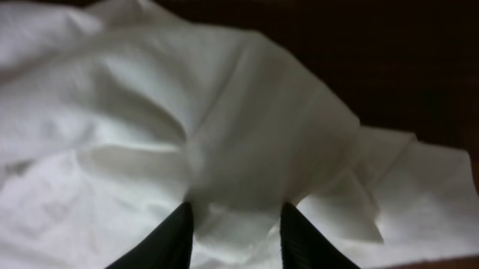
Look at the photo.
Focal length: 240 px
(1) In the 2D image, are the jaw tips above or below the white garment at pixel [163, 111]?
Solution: below
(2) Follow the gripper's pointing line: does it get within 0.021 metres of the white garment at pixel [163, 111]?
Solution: no
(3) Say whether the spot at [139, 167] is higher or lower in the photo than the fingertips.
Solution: higher
